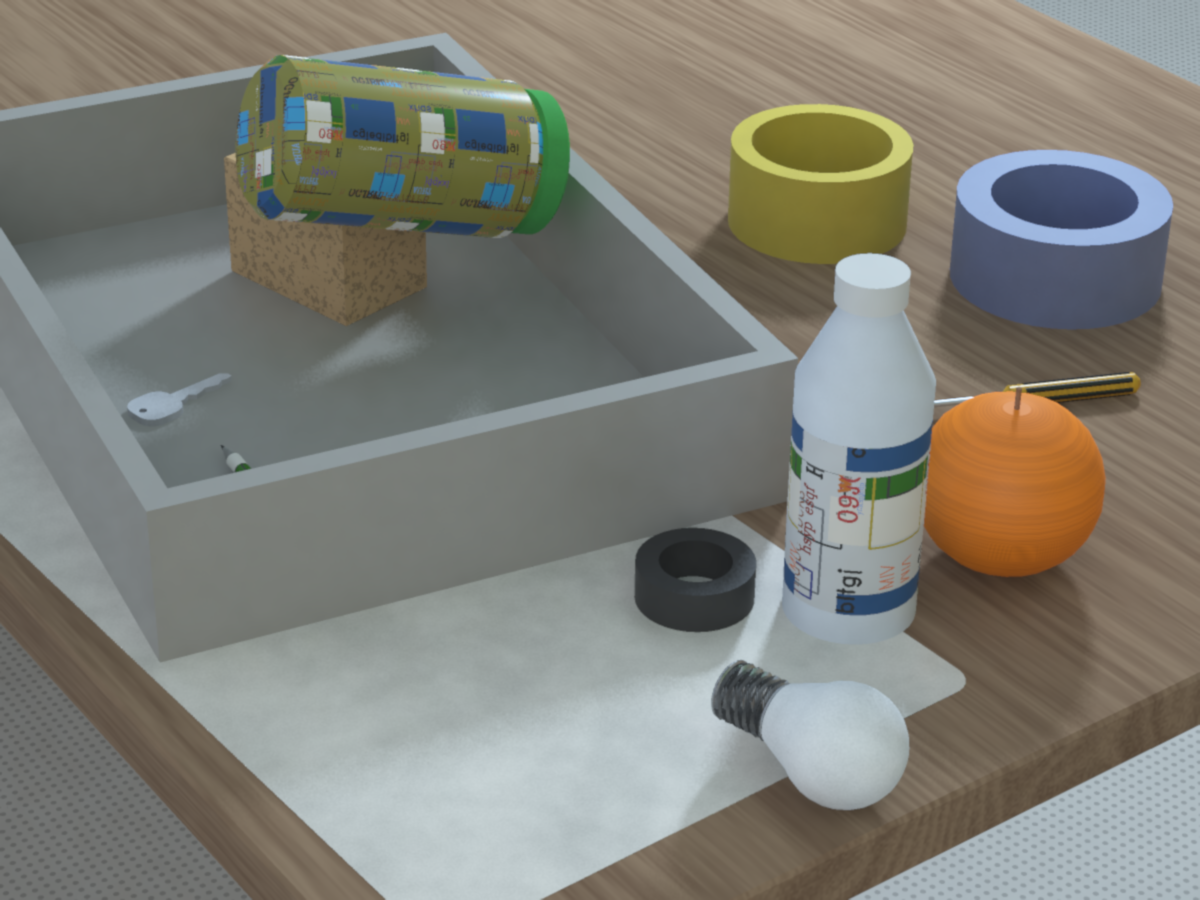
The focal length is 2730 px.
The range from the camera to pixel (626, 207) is 1.3 metres.
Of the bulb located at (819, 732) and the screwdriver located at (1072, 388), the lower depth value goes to the bulb.
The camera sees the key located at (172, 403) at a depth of 1.3 metres.
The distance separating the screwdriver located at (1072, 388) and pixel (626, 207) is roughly 0.2 metres.
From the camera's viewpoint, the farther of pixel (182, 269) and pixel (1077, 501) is pixel (182, 269).
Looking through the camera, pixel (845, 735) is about 1.0 metres away.
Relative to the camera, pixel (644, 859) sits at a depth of 1.0 metres.
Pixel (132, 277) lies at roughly 1.4 metres from the camera.
